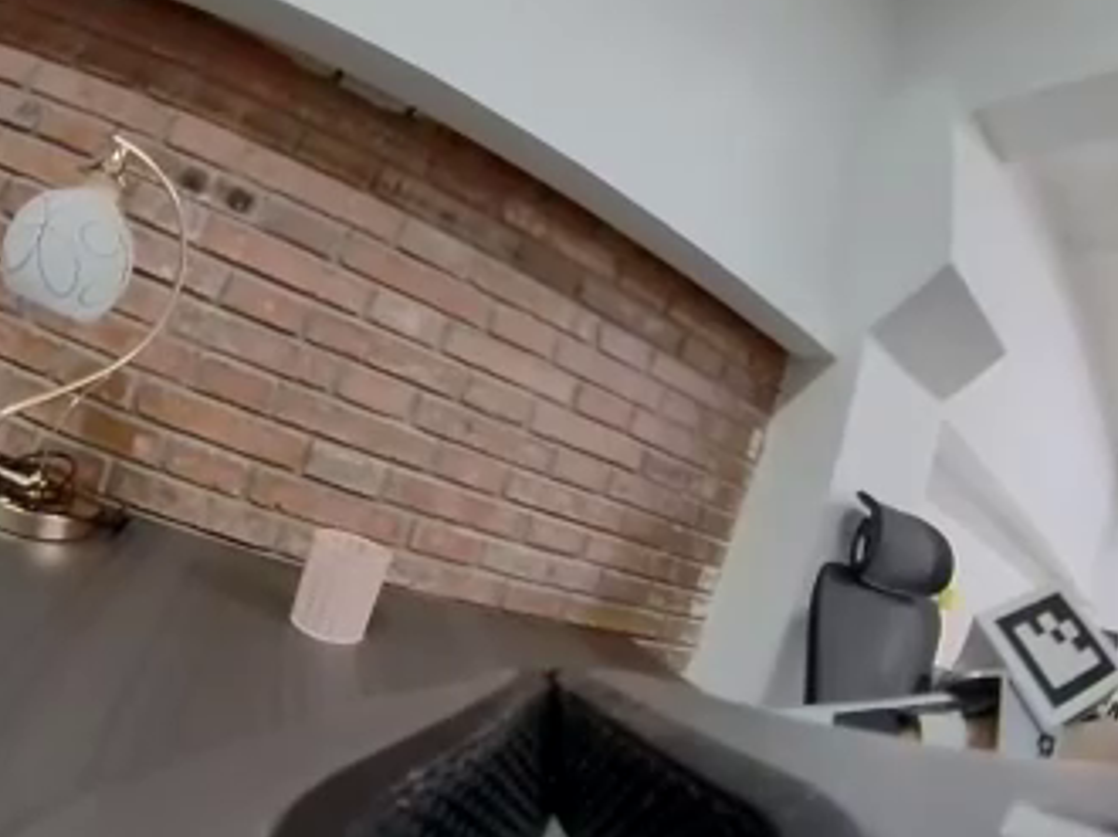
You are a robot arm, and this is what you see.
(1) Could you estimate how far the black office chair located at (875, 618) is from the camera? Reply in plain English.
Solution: The black office chair located at (875, 618) is at a depth of 78.4 cm.
